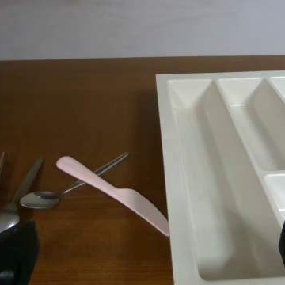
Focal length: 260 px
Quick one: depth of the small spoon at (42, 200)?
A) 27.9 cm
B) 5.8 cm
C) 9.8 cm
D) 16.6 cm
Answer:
A)
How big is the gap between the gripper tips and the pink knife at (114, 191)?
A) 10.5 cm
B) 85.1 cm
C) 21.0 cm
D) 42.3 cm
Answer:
C)
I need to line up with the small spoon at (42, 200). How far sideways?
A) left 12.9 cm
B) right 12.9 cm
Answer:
A)
